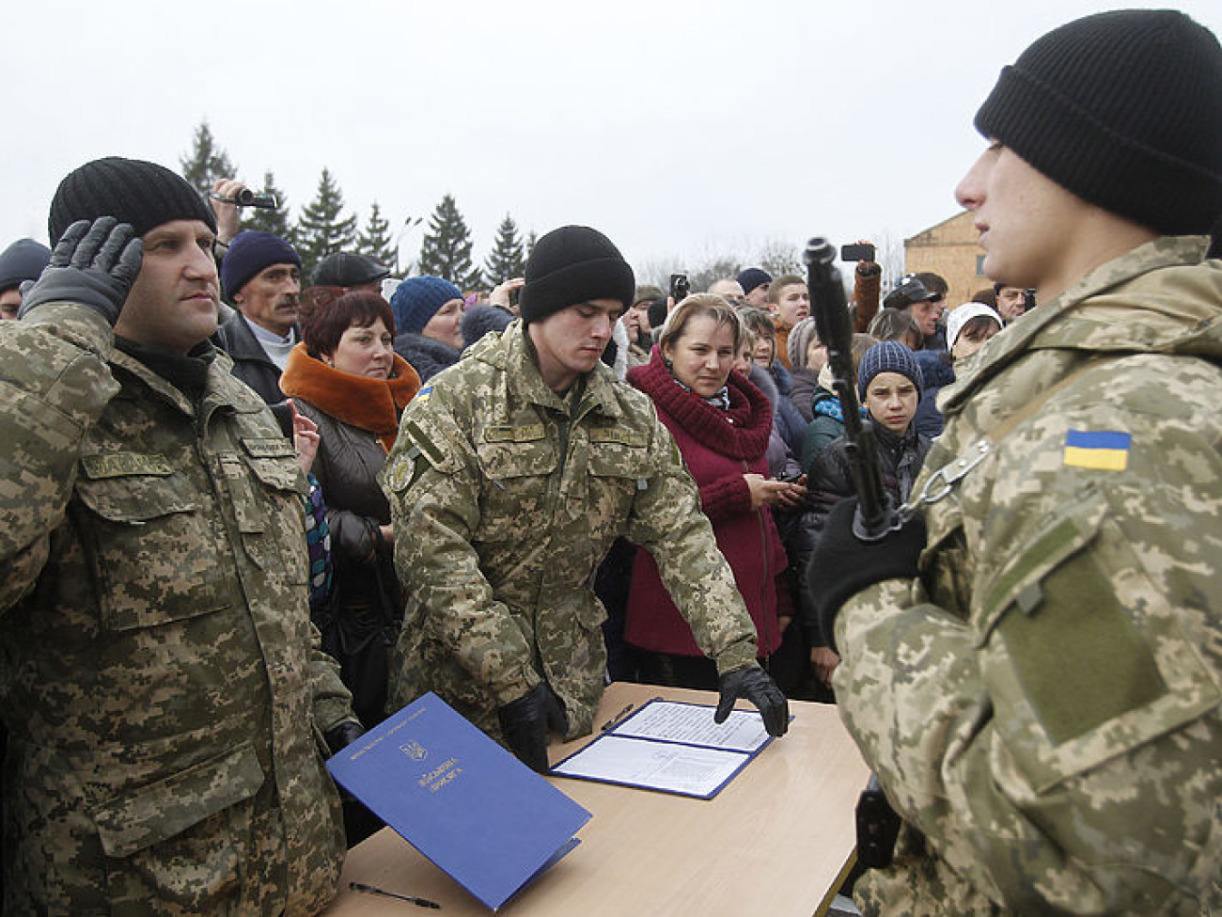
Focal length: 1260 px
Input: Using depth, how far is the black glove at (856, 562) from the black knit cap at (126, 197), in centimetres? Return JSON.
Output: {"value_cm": 106.8}
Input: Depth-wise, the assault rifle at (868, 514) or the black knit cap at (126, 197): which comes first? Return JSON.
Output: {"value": "assault rifle"}
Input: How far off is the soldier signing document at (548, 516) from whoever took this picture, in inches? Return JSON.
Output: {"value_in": 85.9}
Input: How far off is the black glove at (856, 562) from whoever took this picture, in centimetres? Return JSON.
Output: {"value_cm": 133.1}
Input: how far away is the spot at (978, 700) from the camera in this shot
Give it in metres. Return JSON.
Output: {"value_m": 1.172}
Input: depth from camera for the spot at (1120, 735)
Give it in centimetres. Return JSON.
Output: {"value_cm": 109.5}
